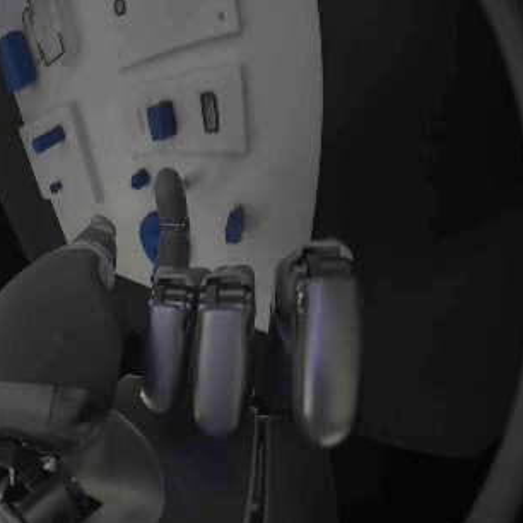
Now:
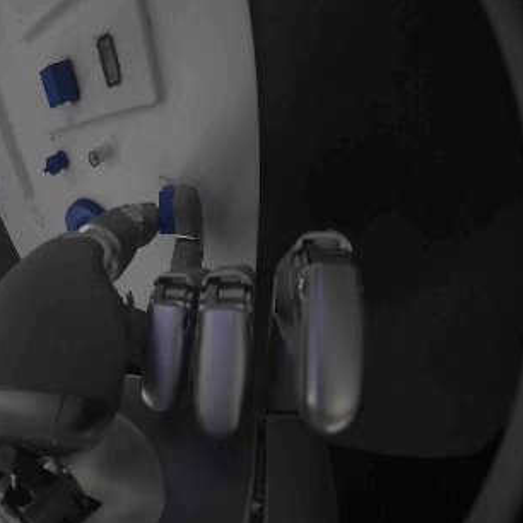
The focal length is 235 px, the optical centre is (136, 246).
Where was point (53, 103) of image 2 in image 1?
[157, 137]
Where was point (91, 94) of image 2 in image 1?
[187, 134]
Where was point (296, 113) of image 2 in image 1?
[344, 174]
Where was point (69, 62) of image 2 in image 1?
[170, 103]
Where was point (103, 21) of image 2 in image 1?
[208, 81]
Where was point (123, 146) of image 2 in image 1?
[209, 178]
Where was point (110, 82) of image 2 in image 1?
[207, 129]
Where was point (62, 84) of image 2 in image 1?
[165, 122]
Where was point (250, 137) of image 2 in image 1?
[311, 188]
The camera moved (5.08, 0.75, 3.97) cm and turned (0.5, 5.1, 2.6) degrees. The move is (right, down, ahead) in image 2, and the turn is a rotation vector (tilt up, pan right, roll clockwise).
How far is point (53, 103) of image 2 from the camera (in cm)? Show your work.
Same point in image 1: (157, 137)
Lens distortion: too large to triangulate
Depth ~ 13.4 cm
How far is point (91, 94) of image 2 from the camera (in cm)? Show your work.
Same point in image 1: (187, 134)
Lens distortion: too large to triangulate
Depth ~ 13.7 cm
